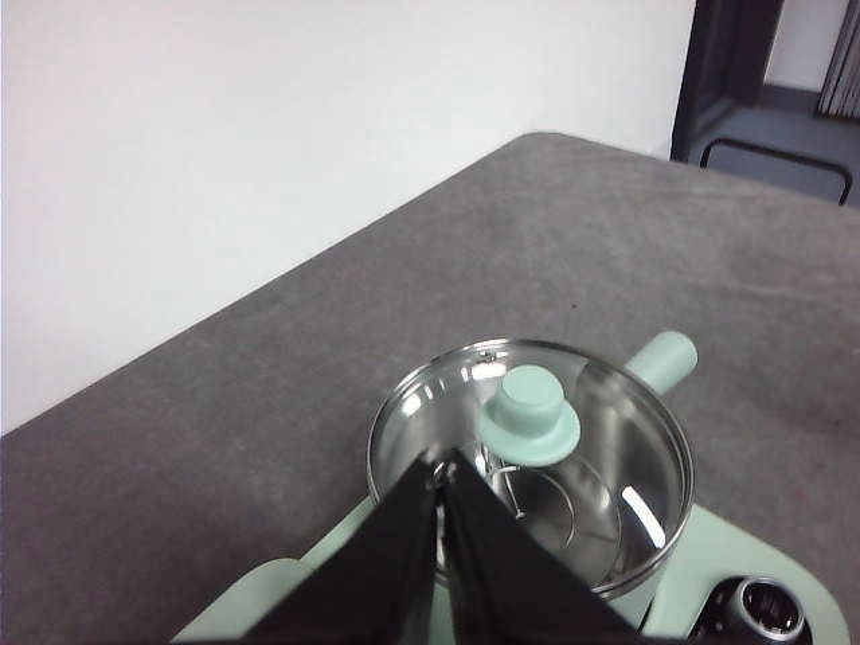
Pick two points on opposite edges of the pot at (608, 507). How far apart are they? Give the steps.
Physical span ≈ 15.6 cm
Edges: (422, 366), (692, 496)
Apparent span = √((692 - 422)² + (496 - 366)²) = 300 px
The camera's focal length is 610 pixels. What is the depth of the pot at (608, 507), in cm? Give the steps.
Distance = focal length × physical span / apparent span = 610 × 15.6 / 300 = 31.7 cm
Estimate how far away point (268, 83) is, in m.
0.582
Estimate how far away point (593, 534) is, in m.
0.319
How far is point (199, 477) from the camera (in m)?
0.474
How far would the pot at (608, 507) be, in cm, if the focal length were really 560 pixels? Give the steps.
Distance = focal length × physical span / apparent span = 560 × 15.6 / 300 = 29.1 cm
